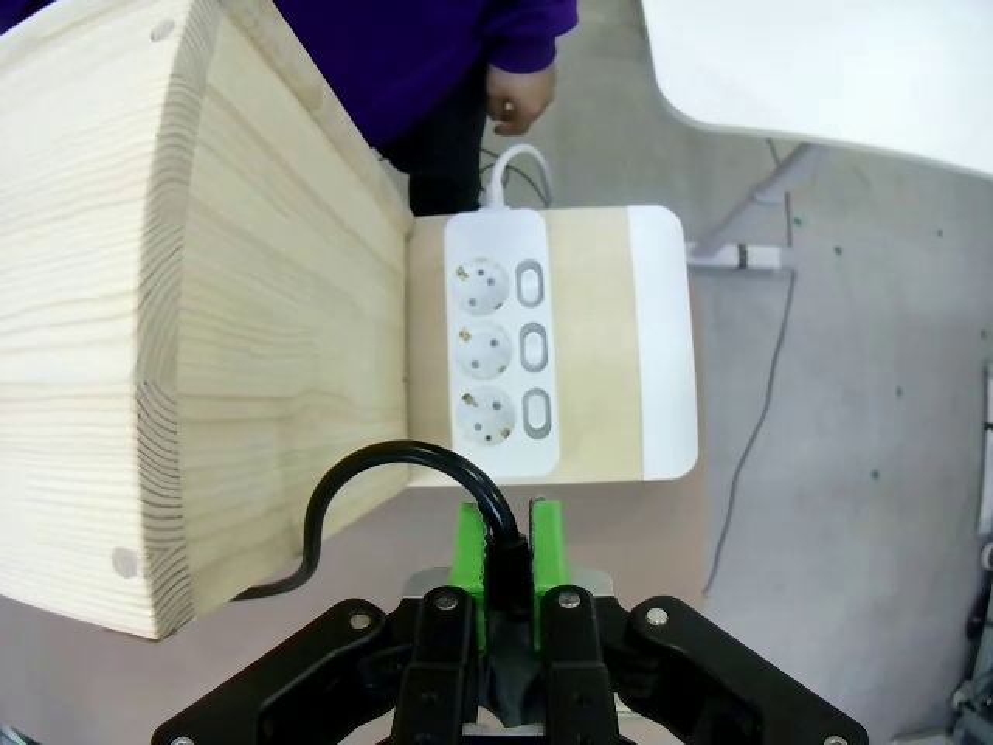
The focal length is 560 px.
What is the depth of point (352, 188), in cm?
27.4
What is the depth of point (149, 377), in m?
0.116
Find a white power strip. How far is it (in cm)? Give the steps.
Pixel: (498, 286)
Edge pixels: (493, 209), (507, 477)
Size in the image = sqrt((507 - 493)**2 + (477 - 209)**2) = 268 px
Actual size ~ 17.6 cm
Depth = focal length * actual size / size in the image = 560 * 17.6 / 268 = 36.8 cm
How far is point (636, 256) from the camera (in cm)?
39.2
